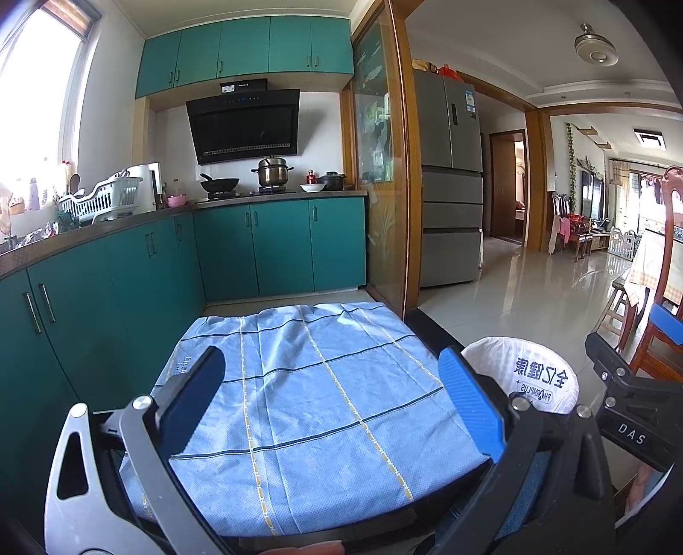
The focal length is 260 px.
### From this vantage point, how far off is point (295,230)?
~1861 millimeters

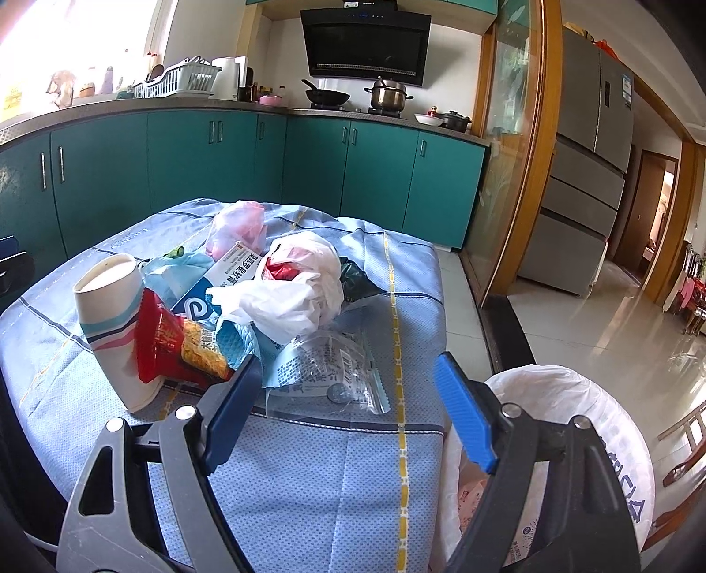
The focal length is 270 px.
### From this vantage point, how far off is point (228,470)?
~117 millimeters

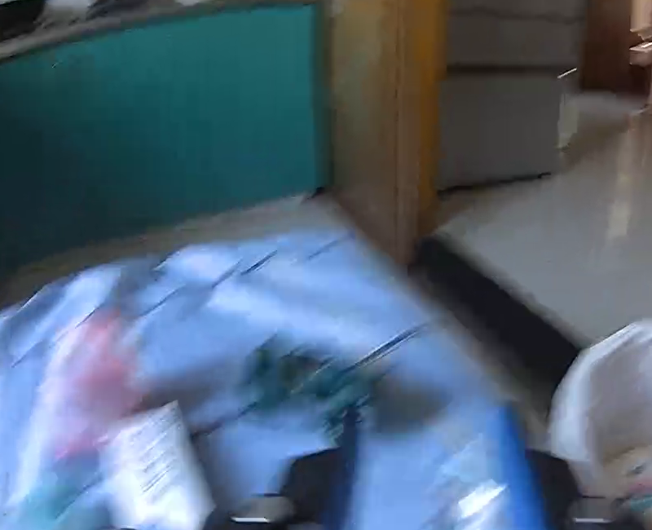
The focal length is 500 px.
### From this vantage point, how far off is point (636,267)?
~1384 millimeters

